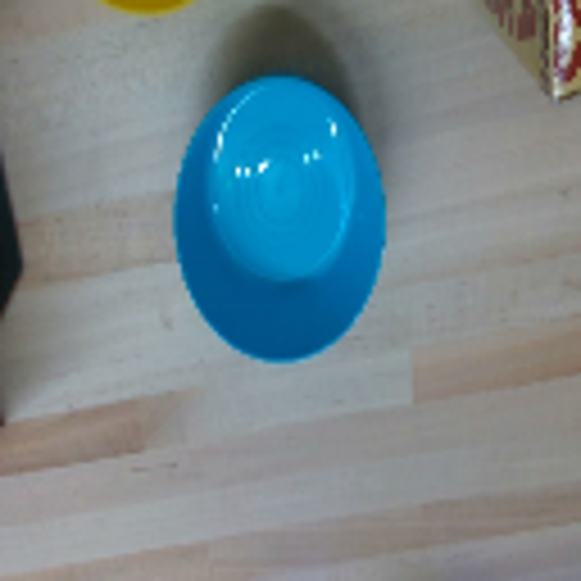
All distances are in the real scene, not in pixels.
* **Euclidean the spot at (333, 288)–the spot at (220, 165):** 88 millimetres
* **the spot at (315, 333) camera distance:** 336 millimetres
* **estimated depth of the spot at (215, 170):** 332 millimetres
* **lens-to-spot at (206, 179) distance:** 331 millimetres
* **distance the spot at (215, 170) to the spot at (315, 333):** 94 millimetres
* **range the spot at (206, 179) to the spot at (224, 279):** 46 millimetres
